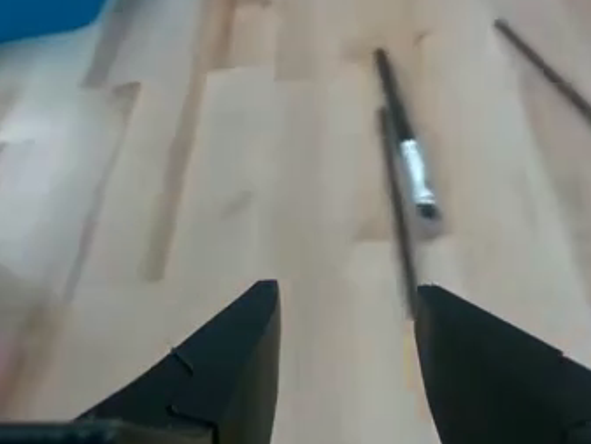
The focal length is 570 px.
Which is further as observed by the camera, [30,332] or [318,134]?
[318,134]

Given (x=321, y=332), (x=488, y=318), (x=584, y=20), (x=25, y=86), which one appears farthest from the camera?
(x=25, y=86)

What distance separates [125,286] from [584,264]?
0.198m

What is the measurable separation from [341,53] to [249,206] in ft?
0.413

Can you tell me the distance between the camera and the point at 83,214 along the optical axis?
0.297 m

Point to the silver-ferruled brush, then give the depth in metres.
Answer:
[414,169], 0.269 metres

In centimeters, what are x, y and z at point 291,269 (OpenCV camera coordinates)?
(-0.2, 2.1, 25.2)

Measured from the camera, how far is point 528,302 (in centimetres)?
22.3

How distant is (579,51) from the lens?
0.308m

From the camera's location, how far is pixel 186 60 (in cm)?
36.9

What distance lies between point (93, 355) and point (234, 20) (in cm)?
25.0

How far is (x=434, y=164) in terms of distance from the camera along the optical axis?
0.276m

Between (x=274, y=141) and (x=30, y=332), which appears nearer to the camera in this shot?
(x=30, y=332)

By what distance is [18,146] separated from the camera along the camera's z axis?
0.343m

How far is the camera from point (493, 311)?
0.730 feet

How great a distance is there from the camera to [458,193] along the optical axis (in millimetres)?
262

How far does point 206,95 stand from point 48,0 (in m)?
0.159

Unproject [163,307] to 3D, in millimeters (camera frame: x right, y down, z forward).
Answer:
(-58, 38, 251)
